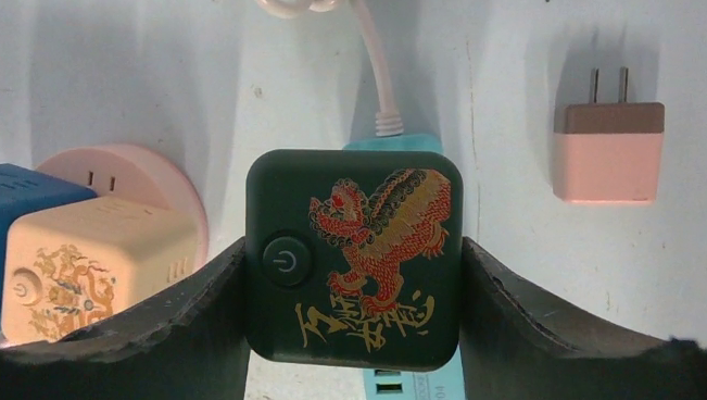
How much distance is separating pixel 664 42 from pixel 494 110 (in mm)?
82

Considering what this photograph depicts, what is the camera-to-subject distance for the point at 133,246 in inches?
7.23

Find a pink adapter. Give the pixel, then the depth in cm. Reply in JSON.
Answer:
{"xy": [608, 151], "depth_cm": 20.1}

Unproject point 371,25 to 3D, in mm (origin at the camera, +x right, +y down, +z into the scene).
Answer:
(9, -87, 232)

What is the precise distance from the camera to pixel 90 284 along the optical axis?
0.18 meters

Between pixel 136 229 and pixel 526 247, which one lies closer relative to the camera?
pixel 136 229

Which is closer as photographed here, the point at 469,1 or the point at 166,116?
the point at 469,1

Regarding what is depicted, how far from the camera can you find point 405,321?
116mm

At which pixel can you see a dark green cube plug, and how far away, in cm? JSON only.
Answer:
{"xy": [353, 257], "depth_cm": 11.6}

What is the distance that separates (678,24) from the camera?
8.33 inches

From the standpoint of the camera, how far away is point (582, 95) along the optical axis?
0.22 meters

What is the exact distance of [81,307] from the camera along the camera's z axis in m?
0.18

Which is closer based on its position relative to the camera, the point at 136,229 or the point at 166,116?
the point at 136,229

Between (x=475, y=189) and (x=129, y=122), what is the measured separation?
194mm

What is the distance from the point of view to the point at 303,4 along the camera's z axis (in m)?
0.21

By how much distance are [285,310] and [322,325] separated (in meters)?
0.01

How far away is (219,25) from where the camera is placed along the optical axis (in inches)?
9.70

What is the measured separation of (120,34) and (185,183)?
90mm

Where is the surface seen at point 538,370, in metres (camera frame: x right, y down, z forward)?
(0.030, 0.028, 0.076)
